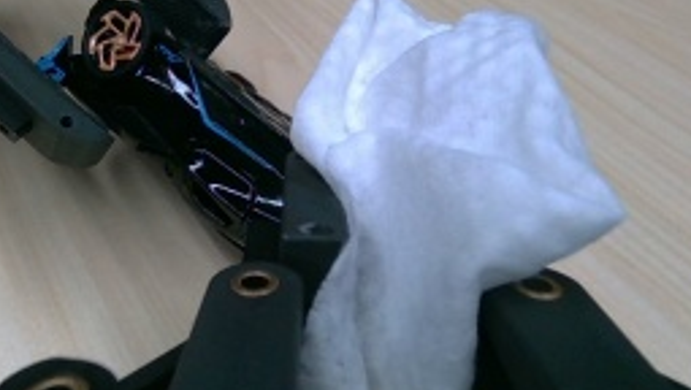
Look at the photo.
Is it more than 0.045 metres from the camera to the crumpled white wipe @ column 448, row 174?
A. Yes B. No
A
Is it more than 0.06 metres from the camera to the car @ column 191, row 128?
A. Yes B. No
A
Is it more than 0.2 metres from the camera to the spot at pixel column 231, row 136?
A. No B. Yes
A
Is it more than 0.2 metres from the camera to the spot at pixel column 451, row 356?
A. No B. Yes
A
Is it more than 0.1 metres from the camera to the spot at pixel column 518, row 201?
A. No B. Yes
A
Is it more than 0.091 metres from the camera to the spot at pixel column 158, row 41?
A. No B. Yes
B
